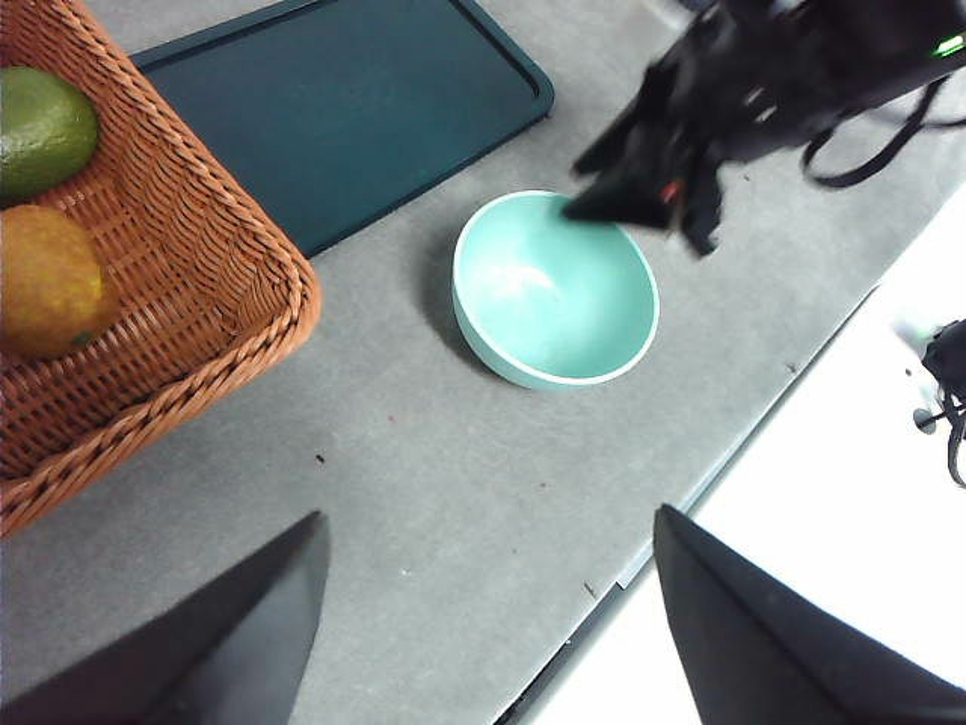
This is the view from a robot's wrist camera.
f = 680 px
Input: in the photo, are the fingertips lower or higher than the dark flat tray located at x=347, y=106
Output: Lower.
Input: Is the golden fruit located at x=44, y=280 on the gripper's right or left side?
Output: Left.
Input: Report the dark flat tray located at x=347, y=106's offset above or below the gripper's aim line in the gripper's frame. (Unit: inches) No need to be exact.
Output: 3 in up.
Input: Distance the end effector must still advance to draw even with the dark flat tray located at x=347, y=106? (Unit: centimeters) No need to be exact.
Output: 37 cm.
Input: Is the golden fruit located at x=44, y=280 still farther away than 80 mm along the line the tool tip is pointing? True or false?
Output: True.
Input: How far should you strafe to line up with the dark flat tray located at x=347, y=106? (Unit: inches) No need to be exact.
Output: 4 in to the left.
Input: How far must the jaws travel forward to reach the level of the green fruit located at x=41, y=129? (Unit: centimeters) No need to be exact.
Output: 23 cm.
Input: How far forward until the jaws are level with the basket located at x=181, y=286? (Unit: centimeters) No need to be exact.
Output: 25 cm.
